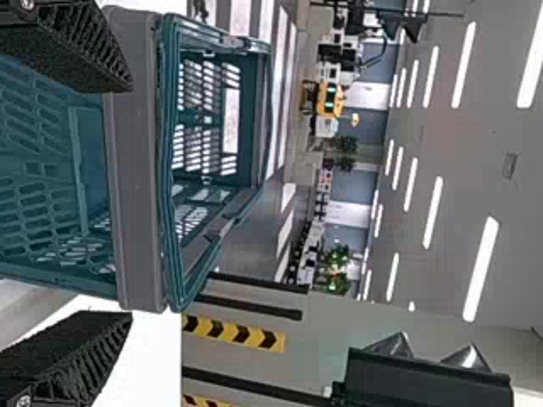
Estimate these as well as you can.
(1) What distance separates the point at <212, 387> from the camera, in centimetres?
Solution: Roughly 267.0 centimetres
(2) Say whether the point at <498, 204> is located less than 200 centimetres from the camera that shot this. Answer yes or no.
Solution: No
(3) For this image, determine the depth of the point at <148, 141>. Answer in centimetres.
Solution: Roughly 21.8 centimetres
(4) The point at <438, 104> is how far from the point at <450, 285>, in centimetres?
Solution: Roughly 370.8 centimetres
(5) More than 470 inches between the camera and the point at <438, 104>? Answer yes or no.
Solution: No
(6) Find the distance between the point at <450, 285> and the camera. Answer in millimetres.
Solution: Roughly 4863 millimetres
